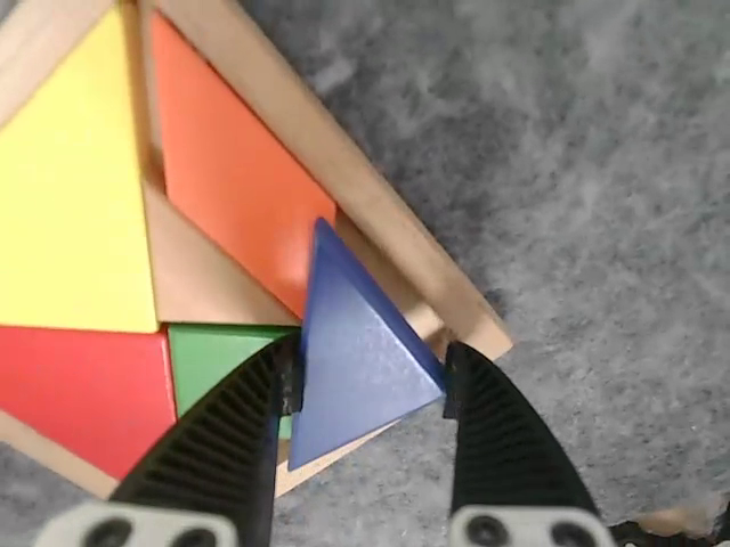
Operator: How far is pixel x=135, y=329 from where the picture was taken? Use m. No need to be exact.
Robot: 0.13
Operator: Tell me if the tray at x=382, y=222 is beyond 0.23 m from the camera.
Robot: nope
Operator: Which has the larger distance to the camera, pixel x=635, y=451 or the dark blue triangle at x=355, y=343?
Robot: pixel x=635, y=451
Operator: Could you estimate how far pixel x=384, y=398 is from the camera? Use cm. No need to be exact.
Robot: 12
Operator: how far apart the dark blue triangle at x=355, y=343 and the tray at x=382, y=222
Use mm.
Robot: 28
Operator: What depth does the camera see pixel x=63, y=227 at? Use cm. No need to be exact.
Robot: 12
